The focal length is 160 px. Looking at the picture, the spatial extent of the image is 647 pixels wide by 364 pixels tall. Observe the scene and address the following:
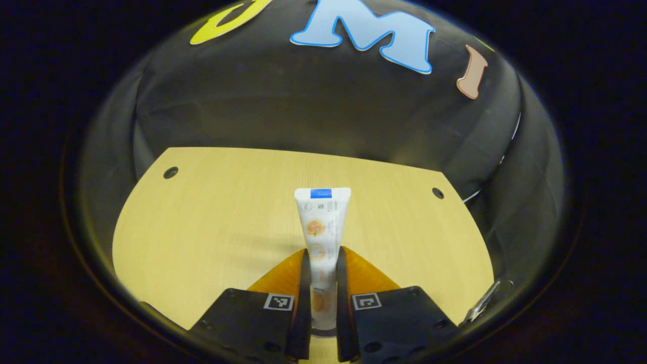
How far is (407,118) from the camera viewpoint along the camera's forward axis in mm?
454

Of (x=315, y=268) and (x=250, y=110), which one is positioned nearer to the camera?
(x=315, y=268)

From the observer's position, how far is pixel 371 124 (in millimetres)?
479

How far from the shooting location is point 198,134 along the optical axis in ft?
1.53

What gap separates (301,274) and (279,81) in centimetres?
50.4

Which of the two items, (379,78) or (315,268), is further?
(379,78)

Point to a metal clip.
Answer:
(481, 305)

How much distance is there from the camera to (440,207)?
461 millimetres

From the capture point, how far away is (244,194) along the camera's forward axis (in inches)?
14.31

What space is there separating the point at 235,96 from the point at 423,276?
774mm

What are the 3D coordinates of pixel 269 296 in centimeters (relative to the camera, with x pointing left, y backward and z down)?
(3.0, -6.4, 7.0)

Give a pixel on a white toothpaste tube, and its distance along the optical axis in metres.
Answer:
[322,222], 0.115 metres

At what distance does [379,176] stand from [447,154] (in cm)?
38.4

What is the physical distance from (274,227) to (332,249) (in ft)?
0.75

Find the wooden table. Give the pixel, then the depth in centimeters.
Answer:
[212, 222], 28.3 centimeters

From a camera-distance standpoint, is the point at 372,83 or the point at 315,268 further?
the point at 372,83

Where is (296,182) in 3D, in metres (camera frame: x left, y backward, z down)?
(0.073, -0.430, -0.003)

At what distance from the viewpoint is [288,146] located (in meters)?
0.54

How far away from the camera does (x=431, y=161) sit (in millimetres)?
585

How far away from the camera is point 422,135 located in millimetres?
498
